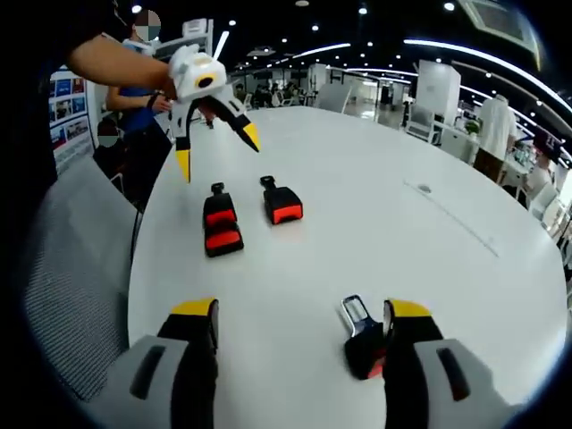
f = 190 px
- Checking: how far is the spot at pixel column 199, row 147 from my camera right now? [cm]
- approx. 65.2 cm
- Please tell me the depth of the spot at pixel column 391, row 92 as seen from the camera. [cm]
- approx. 455.3 cm
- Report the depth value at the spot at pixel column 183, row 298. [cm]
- approx. 18.5 cm
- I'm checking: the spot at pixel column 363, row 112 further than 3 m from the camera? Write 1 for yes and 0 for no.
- 1
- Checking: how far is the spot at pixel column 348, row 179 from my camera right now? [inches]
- approx. 15.7 in
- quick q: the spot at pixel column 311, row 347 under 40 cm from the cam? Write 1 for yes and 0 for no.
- 1
